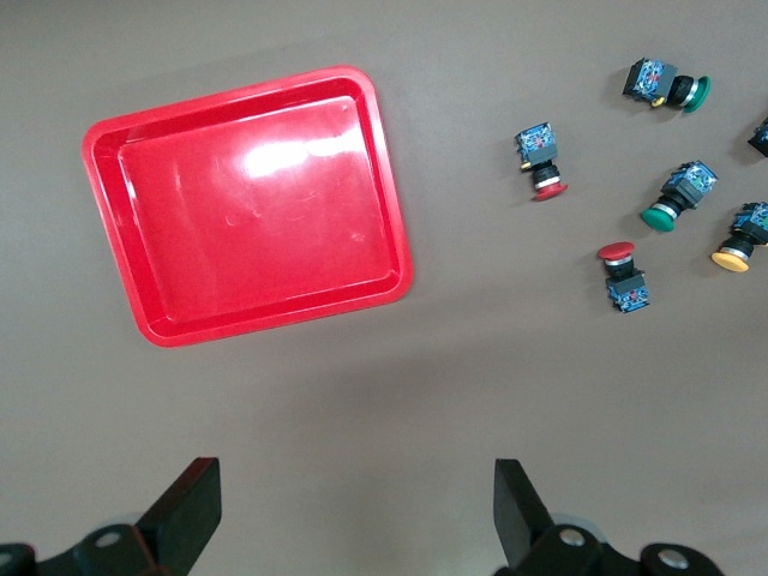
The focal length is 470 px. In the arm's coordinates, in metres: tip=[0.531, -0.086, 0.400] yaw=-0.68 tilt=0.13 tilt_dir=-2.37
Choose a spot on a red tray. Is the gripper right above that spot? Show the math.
Red tray: at (246, 198)
Spot straight below the gripper: (384, 272)
Offset right in the image ≈ -0.160 m
Offset up in the image ≈ 0.092 m
Image right, in the arm's axes = (cos(yaw), sin(yaw)) = (cos(-0.68), sin(-0.68)) = (0.778, -0.629)
Image up, in the arm's axes = (-sin(yaw), cos(yaw)) = (0.629, 0.778)
Move = offset right × image right + offset up × image up = -0.160 × (0.778, -0.629) + 0.092 × (0.629, 0.778) = (-0.067, 0.172) m
New position = tip + move = (0.531, -0.086) + (-0.067, 0.172) = (0.464, 0.086) m
Distance to move = √((-0.067)² + 0.172²) = 0.185 m
Lined up (within 0.02 m)? 0.185 ≥ 0.02, so no
